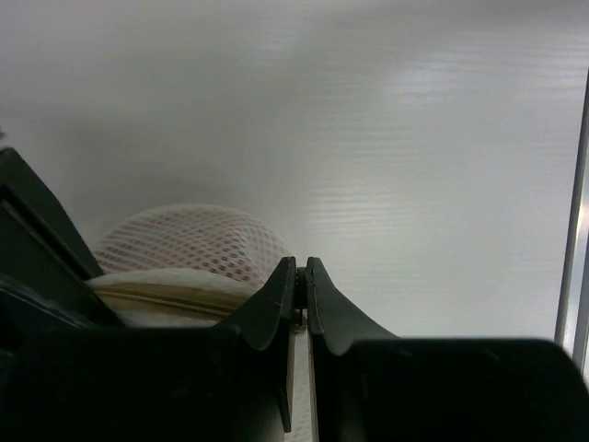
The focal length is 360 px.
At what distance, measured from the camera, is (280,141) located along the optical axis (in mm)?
233

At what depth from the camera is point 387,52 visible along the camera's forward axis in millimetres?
228

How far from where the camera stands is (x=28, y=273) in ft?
0.308

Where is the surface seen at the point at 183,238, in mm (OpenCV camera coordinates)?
(-70, 10, 216)

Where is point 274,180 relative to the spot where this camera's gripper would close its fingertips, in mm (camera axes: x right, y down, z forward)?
(-17, -46, 88)

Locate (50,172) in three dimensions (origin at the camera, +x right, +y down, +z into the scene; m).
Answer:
(-0.160, -0.032, 0.229)

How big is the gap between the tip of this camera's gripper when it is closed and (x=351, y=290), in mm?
112

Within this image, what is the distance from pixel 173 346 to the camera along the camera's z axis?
3.4cm

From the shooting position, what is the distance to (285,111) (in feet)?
0.756

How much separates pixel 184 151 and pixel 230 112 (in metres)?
0.039

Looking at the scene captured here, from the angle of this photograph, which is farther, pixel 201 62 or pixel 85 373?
pixel 201 62

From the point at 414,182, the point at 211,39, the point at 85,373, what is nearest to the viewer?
the point at 85,373

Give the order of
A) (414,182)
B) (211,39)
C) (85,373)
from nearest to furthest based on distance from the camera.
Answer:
(85,373) < (211,39) < (414,182)

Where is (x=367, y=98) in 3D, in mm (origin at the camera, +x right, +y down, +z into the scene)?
(44, -80, 232)

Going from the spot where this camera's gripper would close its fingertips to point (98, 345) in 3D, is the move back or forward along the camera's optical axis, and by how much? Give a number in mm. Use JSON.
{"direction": "back", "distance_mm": 115}

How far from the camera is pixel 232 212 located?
0.776 feet

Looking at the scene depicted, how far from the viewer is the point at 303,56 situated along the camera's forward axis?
22.6cm

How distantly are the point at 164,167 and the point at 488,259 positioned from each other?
231 mm

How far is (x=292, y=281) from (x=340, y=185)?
136 mm

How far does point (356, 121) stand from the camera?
0.767 feet

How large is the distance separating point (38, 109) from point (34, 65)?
26 millimetres

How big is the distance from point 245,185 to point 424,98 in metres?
0.131

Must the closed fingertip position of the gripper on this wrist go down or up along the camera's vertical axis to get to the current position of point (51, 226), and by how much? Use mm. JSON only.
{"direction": "up", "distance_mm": 18}

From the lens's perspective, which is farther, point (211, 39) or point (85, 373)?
point (211, 39)

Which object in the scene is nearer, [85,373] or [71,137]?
[85,373]

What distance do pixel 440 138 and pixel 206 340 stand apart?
0.238 meters

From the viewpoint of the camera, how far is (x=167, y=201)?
0.773 feet
